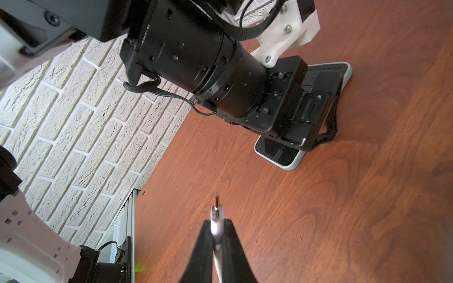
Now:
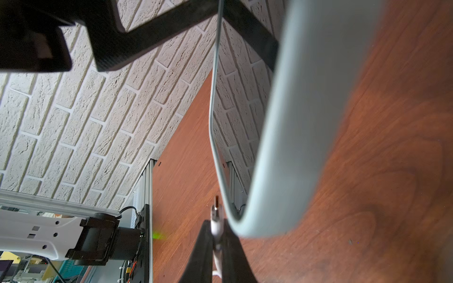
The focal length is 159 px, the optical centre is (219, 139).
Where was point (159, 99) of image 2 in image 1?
[145, 130]
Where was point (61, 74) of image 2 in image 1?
[49, 108]
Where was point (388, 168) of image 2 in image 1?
[321, 180]
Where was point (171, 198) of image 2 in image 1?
[155, 226]
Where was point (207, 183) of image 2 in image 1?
[191, 207]
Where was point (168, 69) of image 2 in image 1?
[154, 103]
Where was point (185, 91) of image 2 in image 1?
[170, 122]
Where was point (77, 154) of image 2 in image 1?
[55, 187]
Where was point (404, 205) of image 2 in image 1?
[330, 205]
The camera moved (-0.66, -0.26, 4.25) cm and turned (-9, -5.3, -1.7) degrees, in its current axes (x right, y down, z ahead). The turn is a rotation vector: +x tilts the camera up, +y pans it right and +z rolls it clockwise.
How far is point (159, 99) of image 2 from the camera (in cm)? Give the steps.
In image 1: (145, 130)
Lens distortion: small
With the camera's turn undone = (145, 130) rotated by (9, 5.3, 1.7) degrees = (161, 103)
Shift in y = 103 - 99 = 4 px, too small to triangulate
Estimated depth ≈ 56.8 cm
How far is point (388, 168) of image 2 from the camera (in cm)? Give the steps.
In image 1: (321, 180)
Lens distortion: small
With the camera's turn undone = (321, 180) rotated by (9, 5.3, 1.7) degrees = (339, 159)
Shift in x = 339 - 388 = -49 px
Pixels from centre = 339 - 219 = 120 px
Depth = (focal length * move right - pixels from centre * move ahead) / shift = (159 * (-0.66) - 120 * 4.25) / (-49) = (-104.94 - 510) / (-49) = -614.94 / (-49) = 12.5 cm
